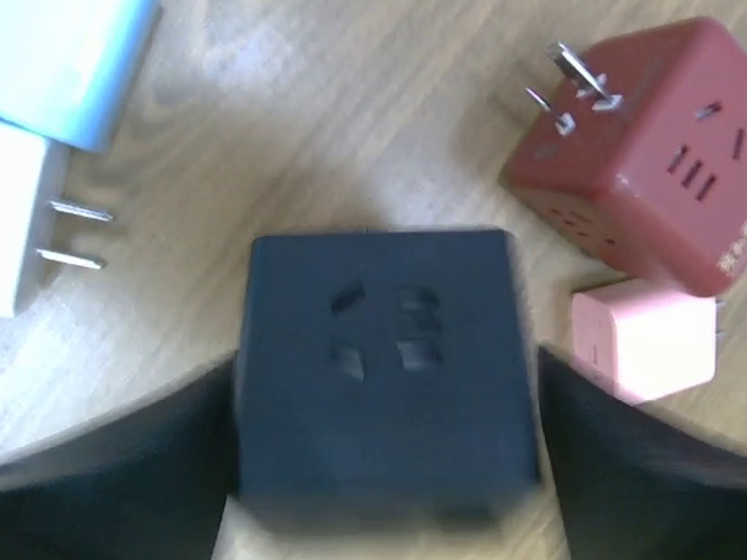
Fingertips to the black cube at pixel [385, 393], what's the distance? about 1.7 inches
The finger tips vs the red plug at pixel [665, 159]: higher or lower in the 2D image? lower
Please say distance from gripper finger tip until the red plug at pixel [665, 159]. about 3.6 inches
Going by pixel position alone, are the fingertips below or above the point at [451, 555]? above
